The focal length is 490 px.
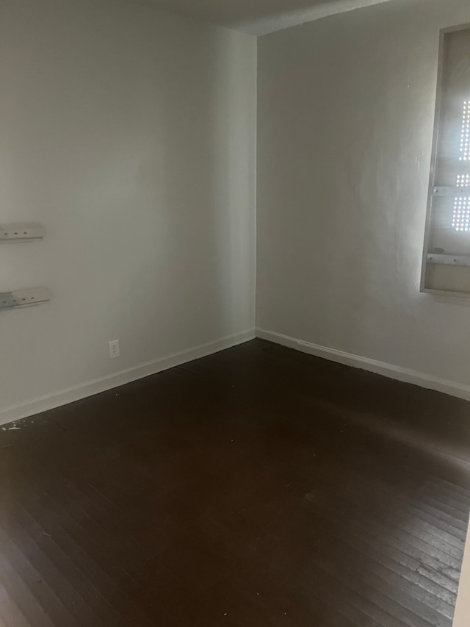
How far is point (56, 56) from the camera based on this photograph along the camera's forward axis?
8.29ft

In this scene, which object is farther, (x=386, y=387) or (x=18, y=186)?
(x=386, y=387)

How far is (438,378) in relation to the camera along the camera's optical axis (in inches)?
119

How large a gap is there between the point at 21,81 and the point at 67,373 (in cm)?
159

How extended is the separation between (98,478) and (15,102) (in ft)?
6.17

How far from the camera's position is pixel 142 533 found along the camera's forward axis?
6.13ft

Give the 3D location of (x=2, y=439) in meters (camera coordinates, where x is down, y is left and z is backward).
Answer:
(0.65, 1.21, -2.52)

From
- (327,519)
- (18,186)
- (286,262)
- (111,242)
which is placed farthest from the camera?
(286,262)

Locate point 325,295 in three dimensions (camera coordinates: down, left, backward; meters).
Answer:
(-0.13, -0.66, -3.52)

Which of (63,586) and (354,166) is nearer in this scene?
(63,586)

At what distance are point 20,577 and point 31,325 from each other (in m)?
1.38

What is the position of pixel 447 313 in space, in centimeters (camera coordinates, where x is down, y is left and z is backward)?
(0, -127, -290)

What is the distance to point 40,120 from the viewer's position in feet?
8.30

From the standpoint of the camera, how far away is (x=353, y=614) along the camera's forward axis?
4.99 ft

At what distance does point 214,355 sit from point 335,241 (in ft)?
4.02

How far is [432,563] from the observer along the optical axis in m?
1.71

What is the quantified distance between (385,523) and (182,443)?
1046 mm

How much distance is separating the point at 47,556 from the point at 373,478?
1.38m

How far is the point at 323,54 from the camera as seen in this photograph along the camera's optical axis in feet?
10.4

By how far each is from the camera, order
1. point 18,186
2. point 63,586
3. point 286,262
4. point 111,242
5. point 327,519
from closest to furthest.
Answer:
1. point 63,586
2. point 327,519
3. point 18,186
4. point 111,242
5. point 286,262

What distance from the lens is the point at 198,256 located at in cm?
349

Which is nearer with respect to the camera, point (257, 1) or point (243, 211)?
point (257, 1)

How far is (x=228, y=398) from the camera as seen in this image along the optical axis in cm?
297
